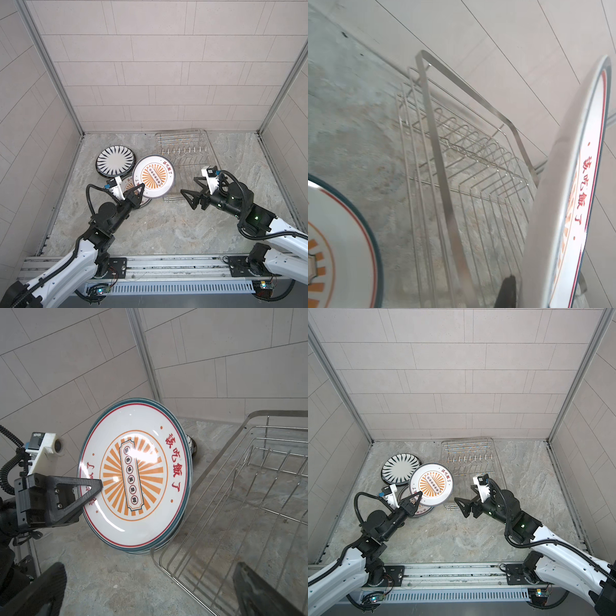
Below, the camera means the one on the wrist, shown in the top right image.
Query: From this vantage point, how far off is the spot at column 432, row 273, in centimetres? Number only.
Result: 31
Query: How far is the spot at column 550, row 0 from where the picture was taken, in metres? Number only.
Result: 0.50
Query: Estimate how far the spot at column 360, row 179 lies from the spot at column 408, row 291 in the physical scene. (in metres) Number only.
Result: 0.14
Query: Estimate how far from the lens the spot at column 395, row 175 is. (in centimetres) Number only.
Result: 37
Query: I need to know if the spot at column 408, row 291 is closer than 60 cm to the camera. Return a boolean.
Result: true
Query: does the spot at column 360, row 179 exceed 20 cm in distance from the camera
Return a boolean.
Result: true
